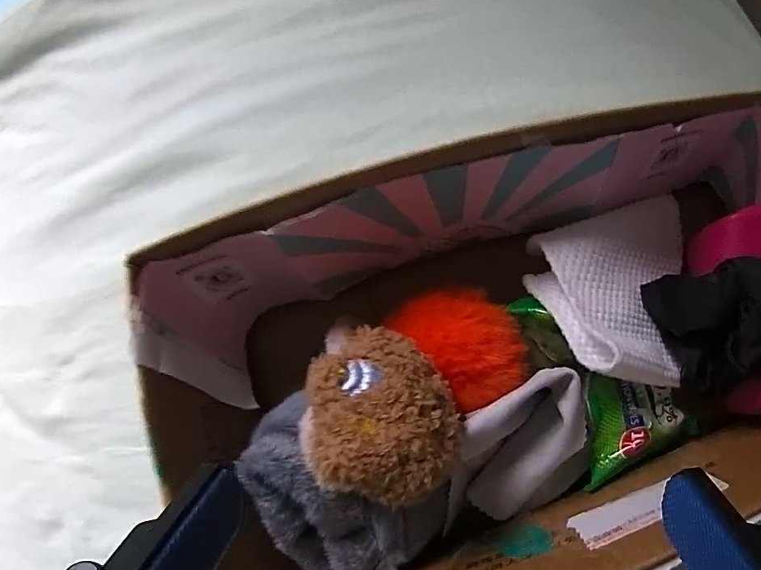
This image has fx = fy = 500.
[request] For my lab report, what is the width of the brown plush toy?
A. 3.2 centimeters
B. 5.8 centimeters
[reply] B
[request] Give the depth of the brown plush toy relative to the camera.
A. 16.8 centimeters
B. 37.0 centimeters
[reply] A
[request] What is the depth value of the pink pouch?
A. 42.6 centimeters
B. 20.9 centimeters
C. 177.6 centimeters
D. 87.0 centimeters
[reply] B
